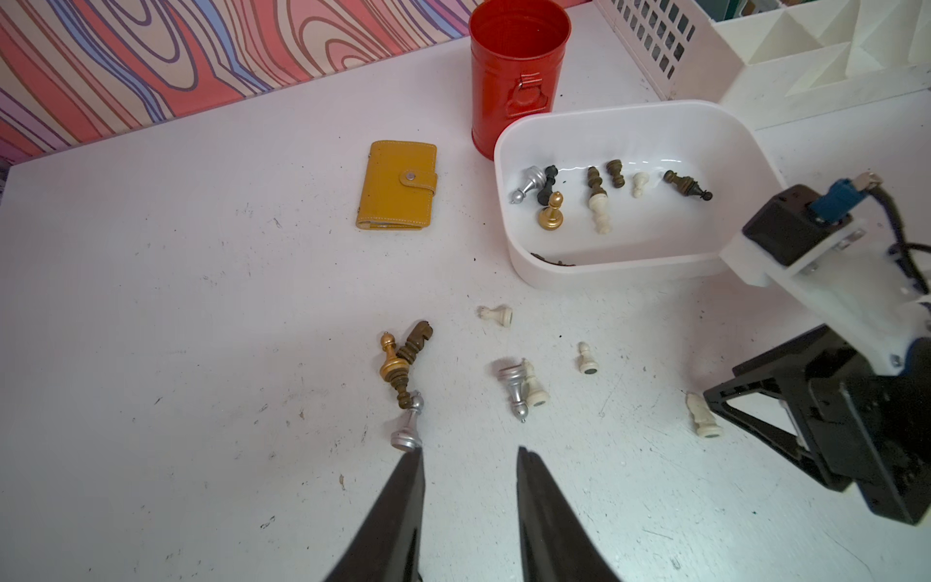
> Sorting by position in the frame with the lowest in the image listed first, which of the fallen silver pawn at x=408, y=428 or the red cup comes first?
the fallen silver pawn
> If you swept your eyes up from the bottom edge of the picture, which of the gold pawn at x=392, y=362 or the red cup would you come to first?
the gold pawn
